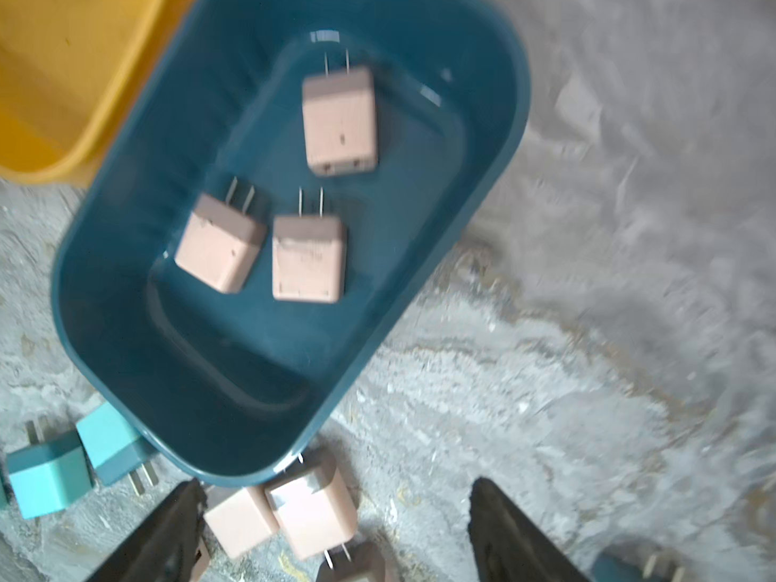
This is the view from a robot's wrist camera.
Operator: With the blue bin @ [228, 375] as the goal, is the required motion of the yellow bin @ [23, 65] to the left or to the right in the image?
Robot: Right
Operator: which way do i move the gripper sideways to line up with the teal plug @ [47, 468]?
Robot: Left
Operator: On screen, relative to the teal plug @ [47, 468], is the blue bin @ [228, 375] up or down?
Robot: Up
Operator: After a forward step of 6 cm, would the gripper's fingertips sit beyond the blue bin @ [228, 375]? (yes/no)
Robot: No
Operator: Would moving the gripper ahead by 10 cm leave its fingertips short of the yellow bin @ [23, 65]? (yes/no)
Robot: Yes
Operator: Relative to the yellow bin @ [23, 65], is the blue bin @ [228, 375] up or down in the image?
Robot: Down
